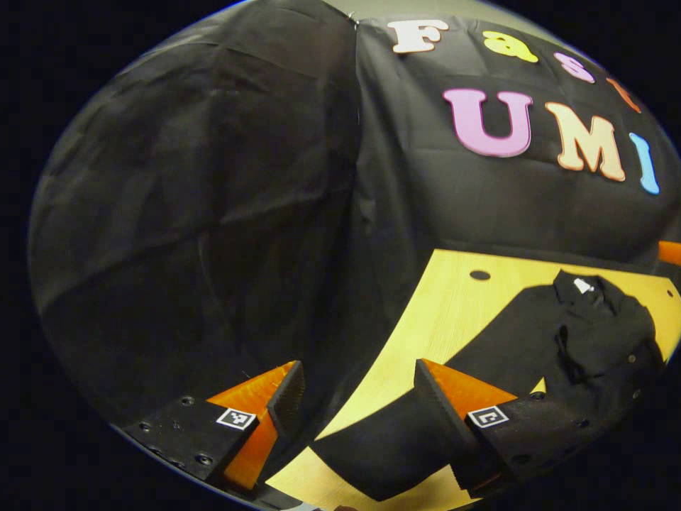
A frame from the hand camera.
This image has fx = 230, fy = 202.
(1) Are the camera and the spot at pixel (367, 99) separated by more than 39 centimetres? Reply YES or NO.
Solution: YES
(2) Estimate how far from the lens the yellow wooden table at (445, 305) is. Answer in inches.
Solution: 14.4 inches
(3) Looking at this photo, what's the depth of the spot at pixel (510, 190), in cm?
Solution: 55.3 centimetres
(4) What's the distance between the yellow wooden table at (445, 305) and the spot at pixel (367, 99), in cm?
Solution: 87.3 centimetres
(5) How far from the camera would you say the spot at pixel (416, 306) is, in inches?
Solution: 14.9 inches
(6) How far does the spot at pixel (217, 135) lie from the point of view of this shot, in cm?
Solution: 24.7 centimetres
